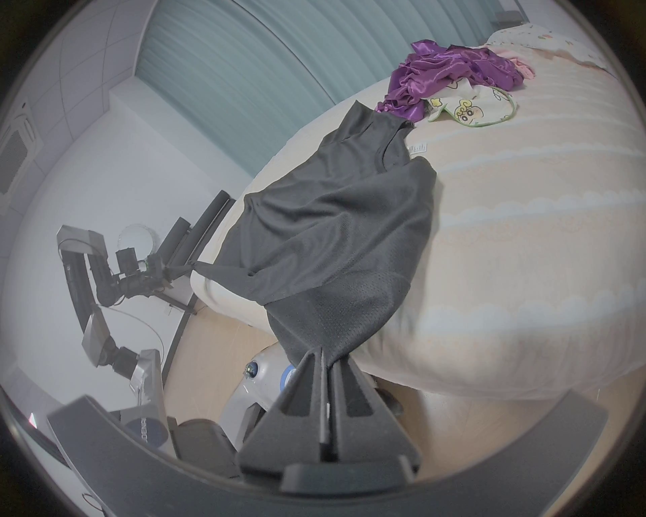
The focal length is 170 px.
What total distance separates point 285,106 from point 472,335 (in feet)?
6.766

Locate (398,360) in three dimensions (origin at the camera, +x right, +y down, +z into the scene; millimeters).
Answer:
(57, 76, 113)

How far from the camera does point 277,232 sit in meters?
0.274

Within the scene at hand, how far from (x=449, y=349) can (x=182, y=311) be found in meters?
2.680

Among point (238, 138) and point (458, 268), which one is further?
point (238, 138)

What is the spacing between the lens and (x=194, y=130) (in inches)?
65.14

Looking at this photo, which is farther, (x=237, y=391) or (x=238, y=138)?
(x=238, y=138)

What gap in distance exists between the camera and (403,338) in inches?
4.25

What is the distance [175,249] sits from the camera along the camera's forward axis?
168.0 centimetres

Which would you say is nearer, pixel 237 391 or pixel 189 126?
pixel 237 391

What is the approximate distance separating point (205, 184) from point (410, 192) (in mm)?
2590

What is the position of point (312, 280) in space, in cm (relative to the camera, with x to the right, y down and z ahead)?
(-1.0, 2.1, 16.8)

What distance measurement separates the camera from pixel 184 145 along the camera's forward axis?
1.614 meters

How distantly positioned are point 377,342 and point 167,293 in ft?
8.379

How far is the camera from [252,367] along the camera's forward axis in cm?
38.4

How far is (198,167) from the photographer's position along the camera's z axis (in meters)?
1.813

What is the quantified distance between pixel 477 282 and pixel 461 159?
0.140 metres

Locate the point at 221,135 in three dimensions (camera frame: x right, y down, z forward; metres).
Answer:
(-1.299, -1.586, 1.754)

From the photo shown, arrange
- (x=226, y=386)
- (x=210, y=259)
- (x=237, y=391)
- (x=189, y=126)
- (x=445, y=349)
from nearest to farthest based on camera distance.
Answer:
(x=445, y=349) < (x=237, y=391) < (x=210, y=259) < (x=226, y=386) < (x=189, y=126)

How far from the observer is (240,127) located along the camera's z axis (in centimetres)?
165.2

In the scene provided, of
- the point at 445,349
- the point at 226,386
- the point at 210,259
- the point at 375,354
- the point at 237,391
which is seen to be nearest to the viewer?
the point at 445,349

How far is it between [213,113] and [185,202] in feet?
3.758

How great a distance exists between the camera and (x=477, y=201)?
4.32 inches
